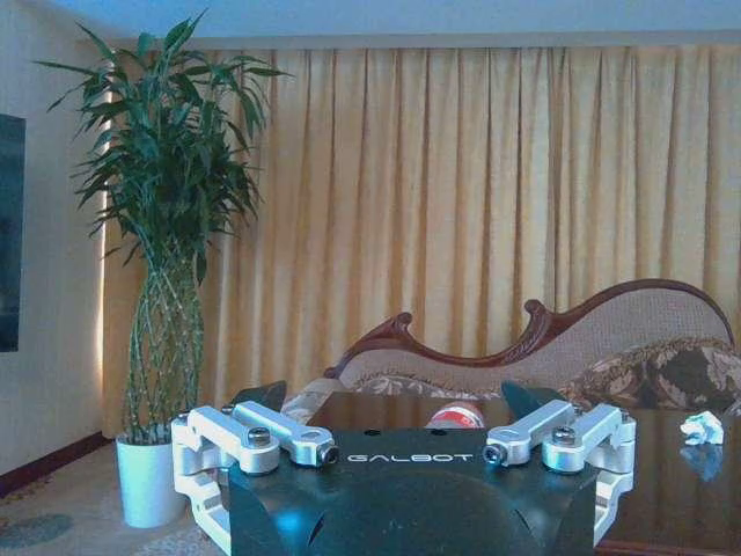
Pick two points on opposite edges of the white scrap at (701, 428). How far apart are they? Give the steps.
True size ≈ 4.2 cm
Endpoints: (700, 413), (702, 444)
Size in the image = √((702 - 700)² + (444 - 413)²) = 31 px
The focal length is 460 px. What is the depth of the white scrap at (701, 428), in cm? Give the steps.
Distance = focal length · true size / size in the image = 460 · 4.2 / 31 = 62.3 cm
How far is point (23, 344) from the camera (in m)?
2.154
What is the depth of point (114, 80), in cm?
203.2
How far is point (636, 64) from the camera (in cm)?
246.2
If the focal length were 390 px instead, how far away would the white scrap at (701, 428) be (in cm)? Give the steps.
Distance = focal length · true size / size in the image = 390 · 4.2 / 31 = 52.8 cm
